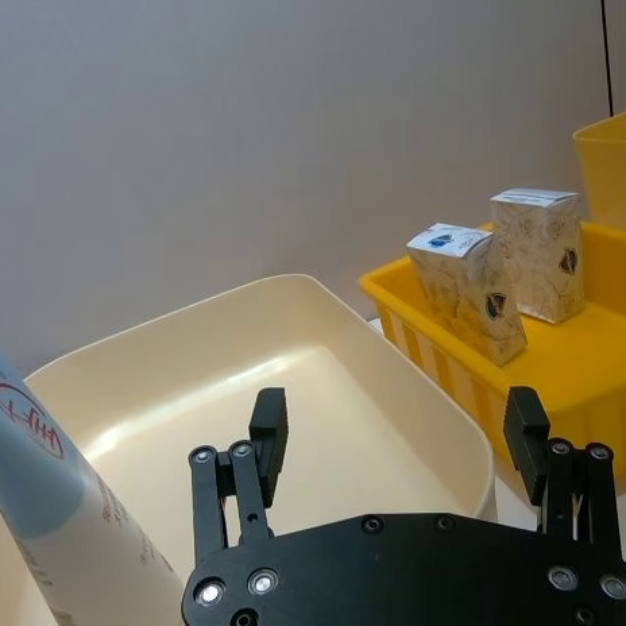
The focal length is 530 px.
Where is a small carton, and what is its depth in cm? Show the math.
Pixel: (456, 261)
Opposite edges: (442, 224), (498, 363)
Apparent size = sqrt((498 - 442)**2 + (363 - 224)**2) = 150 px
Actual size ~ 10.8 cm
Distance = focal length * actual size / apparent size = 530 * 10.8 / 150 = 38.2 cm
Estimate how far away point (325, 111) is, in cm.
45.5
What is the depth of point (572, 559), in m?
0.115
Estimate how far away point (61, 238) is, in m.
0.407
